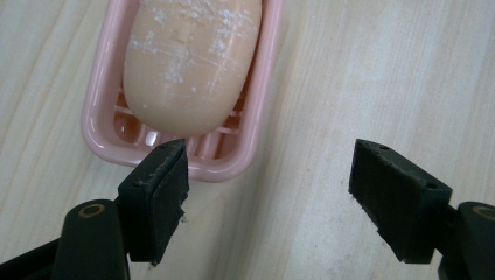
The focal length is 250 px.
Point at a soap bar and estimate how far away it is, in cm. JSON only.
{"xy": [192, 47], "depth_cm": 11.0}
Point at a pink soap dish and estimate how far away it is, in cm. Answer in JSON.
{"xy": [120, 139], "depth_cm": 13.1}
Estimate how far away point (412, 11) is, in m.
0.159
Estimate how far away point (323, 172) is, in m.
0.152
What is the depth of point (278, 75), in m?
0.155
